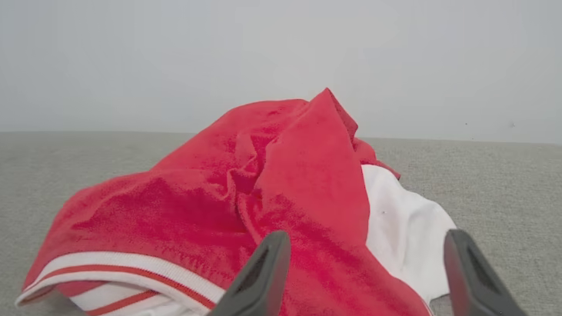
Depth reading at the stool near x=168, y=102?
I don't see any stool in this image.
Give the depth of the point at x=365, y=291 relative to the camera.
16.5 centimeters.
